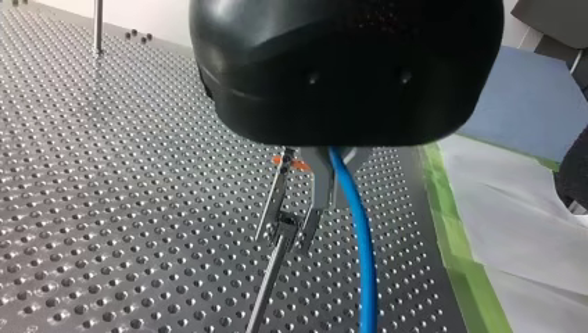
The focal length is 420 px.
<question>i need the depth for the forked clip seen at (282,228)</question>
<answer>Depth: 243 millimeters.</answer>
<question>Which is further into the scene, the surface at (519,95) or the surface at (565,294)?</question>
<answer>The farther one is the surface at (519,95).</answer>
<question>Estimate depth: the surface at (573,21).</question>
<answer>The camera is 1171 millimeters from the surface at (573,21).</answer>
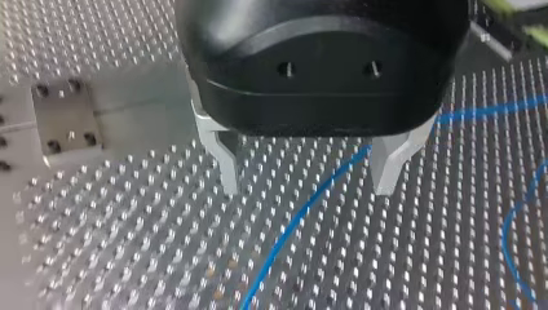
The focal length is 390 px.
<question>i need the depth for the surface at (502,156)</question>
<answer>Depth: 451 millimeters.</answer>
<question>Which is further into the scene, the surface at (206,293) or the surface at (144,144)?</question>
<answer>The farther one is the surface at (144,144).</answer>
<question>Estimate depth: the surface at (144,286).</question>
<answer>The camera is 298 millimeters from the surface at (144,286).</answer>
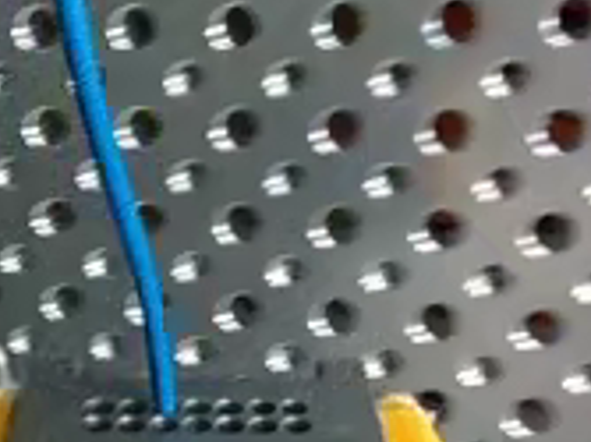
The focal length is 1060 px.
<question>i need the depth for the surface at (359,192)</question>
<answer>Depth: 212 millimeters.</answer>
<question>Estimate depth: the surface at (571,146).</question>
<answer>The camera is 206 millimeters from the surface at (571,146).</answer>
